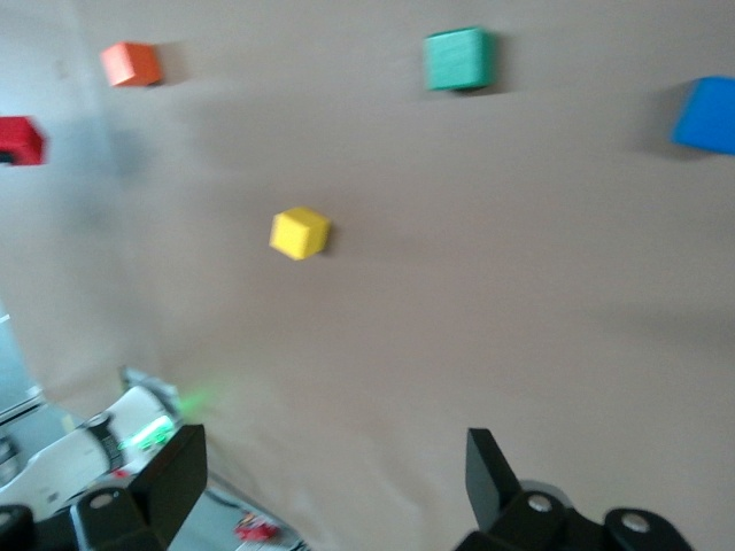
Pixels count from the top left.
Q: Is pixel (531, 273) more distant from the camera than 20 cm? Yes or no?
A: Yes
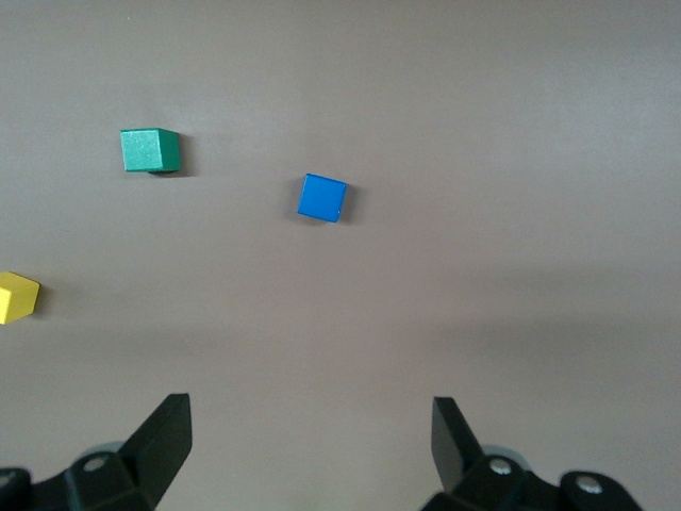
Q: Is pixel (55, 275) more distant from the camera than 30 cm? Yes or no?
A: Yes
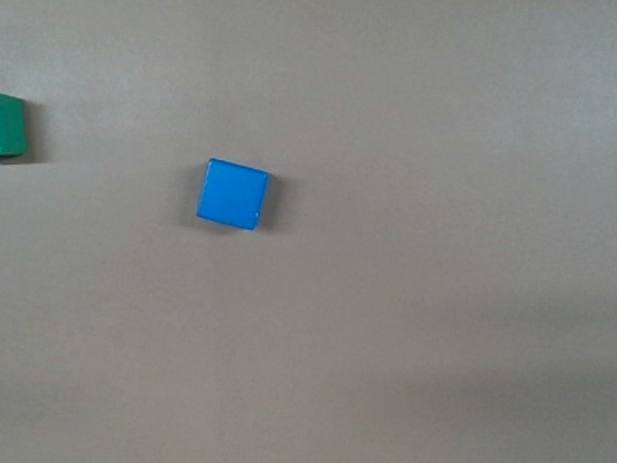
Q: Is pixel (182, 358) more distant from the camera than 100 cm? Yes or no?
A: No
